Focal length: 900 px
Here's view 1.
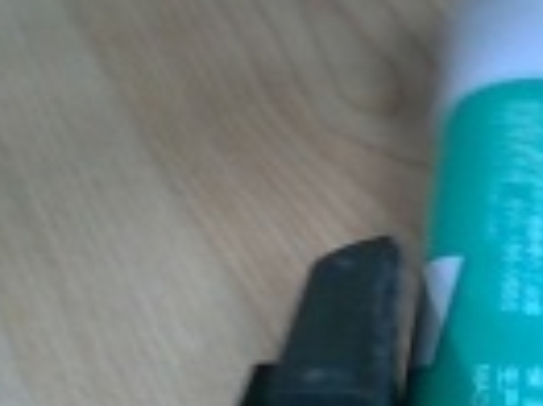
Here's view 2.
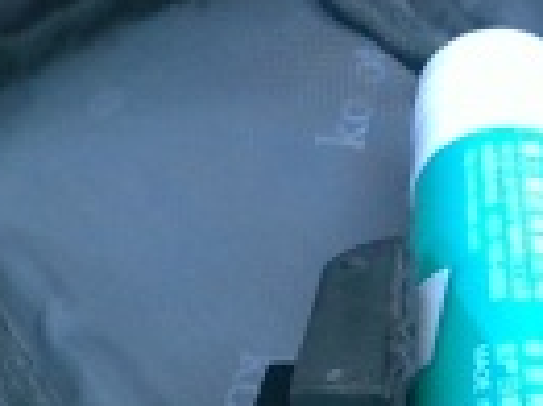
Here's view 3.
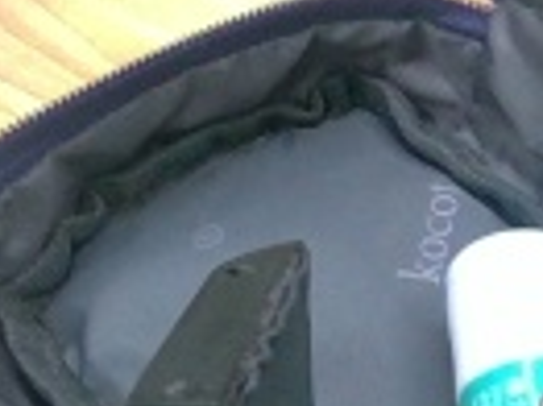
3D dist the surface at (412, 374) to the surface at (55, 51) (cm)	15.2
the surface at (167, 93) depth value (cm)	19.0
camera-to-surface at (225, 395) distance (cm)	7.2
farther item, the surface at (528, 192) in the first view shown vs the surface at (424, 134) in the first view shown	surface at (424, 134) in the first view shown
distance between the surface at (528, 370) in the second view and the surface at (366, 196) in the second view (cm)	8.3
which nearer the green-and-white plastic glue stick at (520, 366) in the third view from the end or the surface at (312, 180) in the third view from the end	green-and-white plastic glue stick at (520, 366) in the third view from the end
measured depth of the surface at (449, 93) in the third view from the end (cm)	10.4
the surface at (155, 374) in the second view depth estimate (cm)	14.3
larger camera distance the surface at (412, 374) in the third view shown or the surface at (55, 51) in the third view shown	surface at (55, 51) in the third view shown
